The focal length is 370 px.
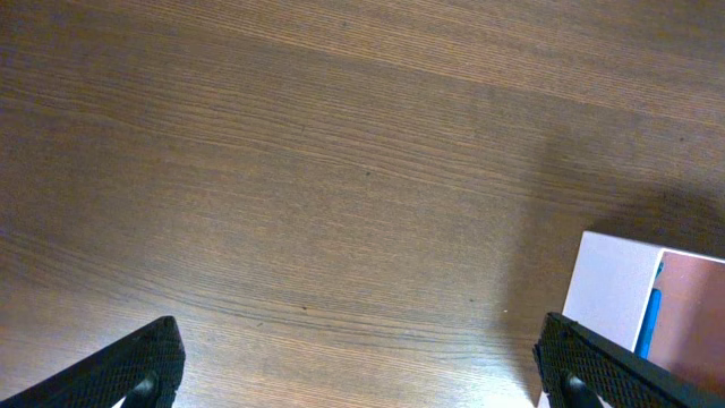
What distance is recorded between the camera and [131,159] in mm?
352

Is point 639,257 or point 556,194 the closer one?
point 639,257

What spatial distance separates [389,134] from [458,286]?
0.163 metres

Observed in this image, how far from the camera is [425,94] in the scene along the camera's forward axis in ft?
1.150

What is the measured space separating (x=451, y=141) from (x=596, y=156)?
14.3 centimetres

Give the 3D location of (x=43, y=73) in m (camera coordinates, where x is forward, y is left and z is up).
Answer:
(0.347, 0.305, 0.125)

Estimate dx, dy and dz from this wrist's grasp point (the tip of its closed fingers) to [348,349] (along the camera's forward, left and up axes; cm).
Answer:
(26.9, 1.5, -11.0)

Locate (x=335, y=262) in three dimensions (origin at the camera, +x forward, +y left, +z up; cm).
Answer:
(35.9, 2.8, -5.6)

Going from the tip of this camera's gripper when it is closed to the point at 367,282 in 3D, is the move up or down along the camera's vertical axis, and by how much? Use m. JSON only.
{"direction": "down", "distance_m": 0.043}

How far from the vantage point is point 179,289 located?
35.9 cm

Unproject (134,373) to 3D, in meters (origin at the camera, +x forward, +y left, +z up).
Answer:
(0.076, 0.048, -0.035)

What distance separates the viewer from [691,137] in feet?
1.166

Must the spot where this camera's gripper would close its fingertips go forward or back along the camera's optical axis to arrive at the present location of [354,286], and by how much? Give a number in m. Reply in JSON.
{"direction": "forward", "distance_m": 0.265}

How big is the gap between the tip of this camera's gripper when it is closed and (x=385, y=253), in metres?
0.265

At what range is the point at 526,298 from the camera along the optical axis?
1.191 feet

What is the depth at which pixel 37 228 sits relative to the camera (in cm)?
35.5

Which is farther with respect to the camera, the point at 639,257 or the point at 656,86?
the point at 656,86

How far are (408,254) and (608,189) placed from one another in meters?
0.207

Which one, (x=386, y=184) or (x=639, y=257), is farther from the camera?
(x=386, y=184)

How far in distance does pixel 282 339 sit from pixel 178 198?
17.1 centimetres

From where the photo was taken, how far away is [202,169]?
353mm

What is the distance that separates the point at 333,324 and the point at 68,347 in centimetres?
26.5

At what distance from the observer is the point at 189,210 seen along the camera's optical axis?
1.164 ft

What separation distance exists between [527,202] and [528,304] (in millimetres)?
101

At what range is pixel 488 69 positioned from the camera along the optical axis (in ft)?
1.147
